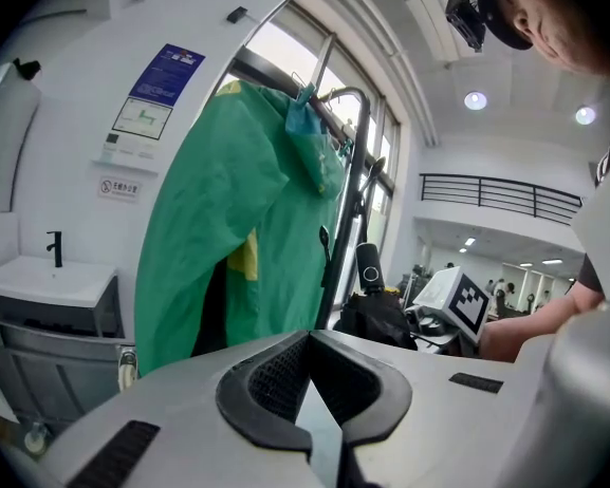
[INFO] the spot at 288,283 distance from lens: 35.7 cm
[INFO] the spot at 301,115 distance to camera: 29.5 cm
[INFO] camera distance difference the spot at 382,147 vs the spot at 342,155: 234.0 cm
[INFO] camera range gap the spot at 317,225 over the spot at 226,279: 17.9 cm
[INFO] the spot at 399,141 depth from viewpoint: 325.1 cm
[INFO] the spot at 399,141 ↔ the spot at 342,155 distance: 421.9 cm
